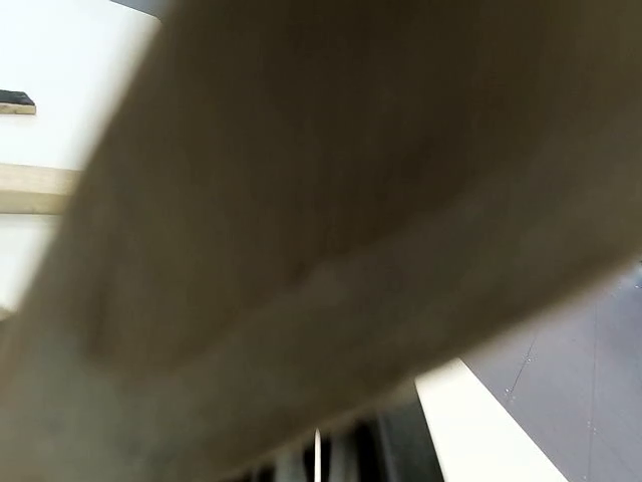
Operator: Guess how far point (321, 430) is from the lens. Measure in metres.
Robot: Around 0.054 metres.
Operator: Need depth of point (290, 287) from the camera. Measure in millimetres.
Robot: Around 69 millimetres.
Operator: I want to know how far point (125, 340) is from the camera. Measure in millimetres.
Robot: Around 75 millimetres.
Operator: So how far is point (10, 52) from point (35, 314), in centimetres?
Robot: Around 44.8 centimetres.
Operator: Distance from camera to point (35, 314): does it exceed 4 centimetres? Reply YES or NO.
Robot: YES.
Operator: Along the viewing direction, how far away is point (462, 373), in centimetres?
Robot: Around 32.7 centimetres.
